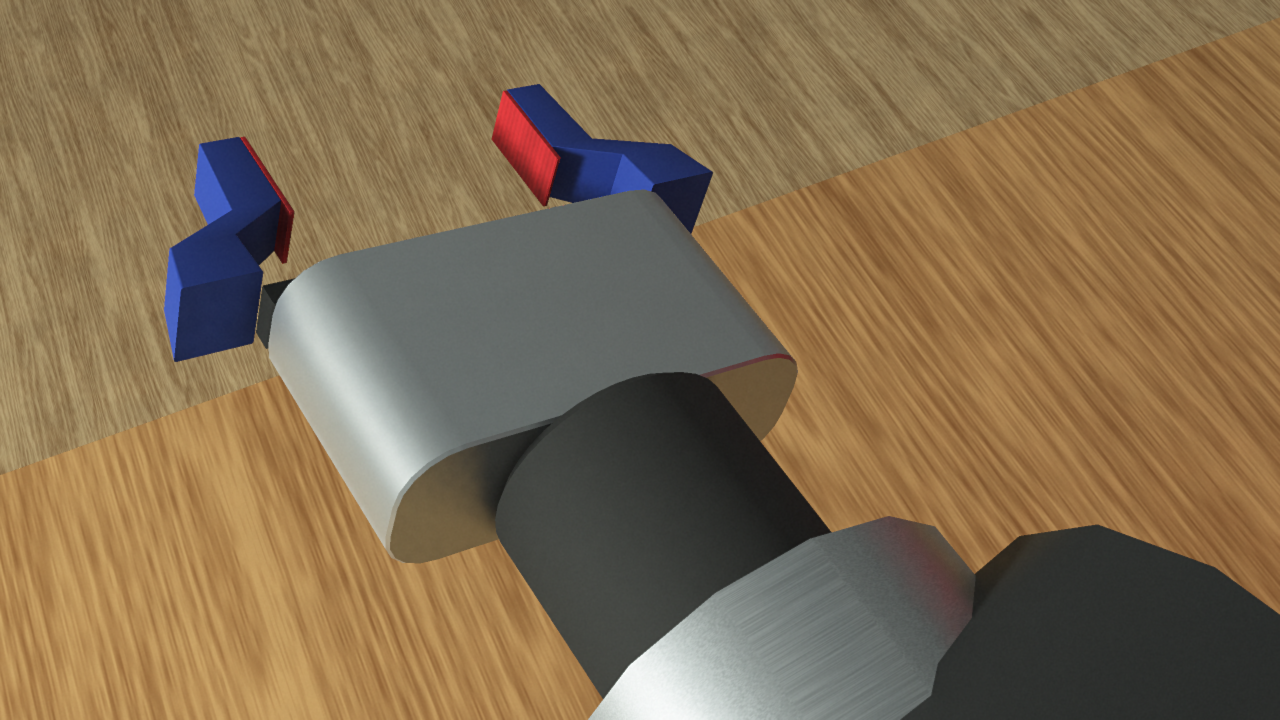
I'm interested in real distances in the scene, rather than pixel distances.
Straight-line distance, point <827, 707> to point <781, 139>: seventy-five inches.
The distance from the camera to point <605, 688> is thirteen inches.
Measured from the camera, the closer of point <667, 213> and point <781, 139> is point <667, 213>.
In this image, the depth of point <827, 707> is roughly eleven inches.
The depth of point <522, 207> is eighty-three inches.
